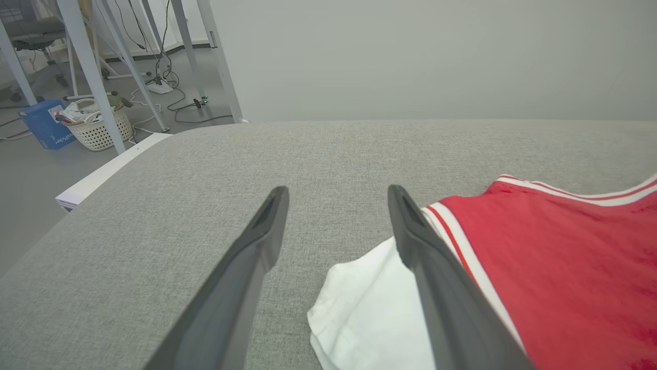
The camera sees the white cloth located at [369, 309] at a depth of 145 mm.
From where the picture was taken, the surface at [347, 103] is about 594 mm away.
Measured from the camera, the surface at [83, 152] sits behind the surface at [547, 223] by 920 mm.
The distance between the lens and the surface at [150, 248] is 205 mm.
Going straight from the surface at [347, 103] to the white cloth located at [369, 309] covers 516 mm.
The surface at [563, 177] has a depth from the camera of 229 mm.
